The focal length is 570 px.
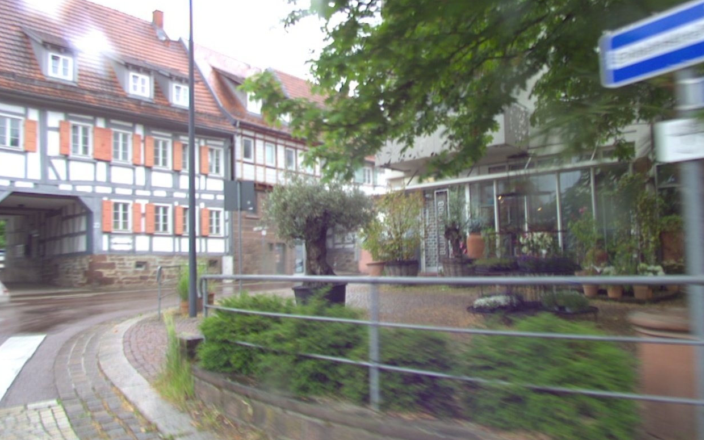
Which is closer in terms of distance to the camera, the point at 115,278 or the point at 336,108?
the point at 336,108

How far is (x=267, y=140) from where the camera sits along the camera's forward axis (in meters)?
29.0

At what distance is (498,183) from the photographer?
1477cm

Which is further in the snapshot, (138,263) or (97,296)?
(138,263)

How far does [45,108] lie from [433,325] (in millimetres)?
18299

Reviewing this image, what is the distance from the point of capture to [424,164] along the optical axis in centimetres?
661

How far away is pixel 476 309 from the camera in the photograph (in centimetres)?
862

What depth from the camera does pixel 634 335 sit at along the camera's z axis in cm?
663

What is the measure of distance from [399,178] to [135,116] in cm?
1959

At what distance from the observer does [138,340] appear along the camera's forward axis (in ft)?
73.9

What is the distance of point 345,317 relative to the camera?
905cm

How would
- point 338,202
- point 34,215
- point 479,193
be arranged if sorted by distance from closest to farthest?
point 338,202 → point 479,193 → point 34,215

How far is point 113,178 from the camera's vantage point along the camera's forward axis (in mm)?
22327

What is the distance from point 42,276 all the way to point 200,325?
19396mm

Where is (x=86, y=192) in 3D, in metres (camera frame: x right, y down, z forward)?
(-10.23, -1.04, 21.48)

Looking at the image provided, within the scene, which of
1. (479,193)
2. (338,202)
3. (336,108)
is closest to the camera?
(336,108)

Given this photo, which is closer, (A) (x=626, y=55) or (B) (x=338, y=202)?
(A) (x=626, y=55)

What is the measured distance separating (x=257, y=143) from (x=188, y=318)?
1905cm

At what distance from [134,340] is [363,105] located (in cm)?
2017

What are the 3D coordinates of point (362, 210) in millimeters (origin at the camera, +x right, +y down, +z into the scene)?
(170, -154, 9290)

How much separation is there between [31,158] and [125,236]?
14.6 ft

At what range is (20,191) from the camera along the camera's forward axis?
1964cm

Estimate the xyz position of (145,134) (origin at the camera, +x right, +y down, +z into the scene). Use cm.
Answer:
(-867, -349, 2349)
